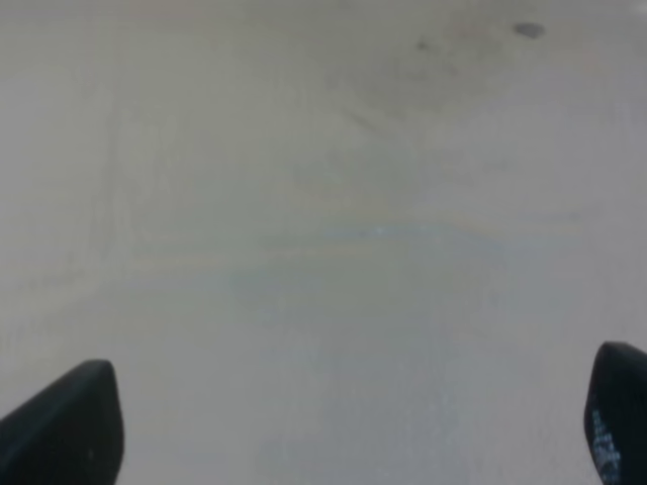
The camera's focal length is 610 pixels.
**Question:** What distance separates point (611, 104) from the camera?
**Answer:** About 49.3 centimeters.

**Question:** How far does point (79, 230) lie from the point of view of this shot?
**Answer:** About 42.5 centimeters.

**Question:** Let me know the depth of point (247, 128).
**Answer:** About 47.5 centimeters.

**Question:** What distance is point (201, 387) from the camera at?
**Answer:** About 36.1 centimeters.

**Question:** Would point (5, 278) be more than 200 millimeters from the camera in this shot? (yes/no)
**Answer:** Yes.

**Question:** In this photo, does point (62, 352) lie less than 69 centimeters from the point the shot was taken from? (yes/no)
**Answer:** Yes.

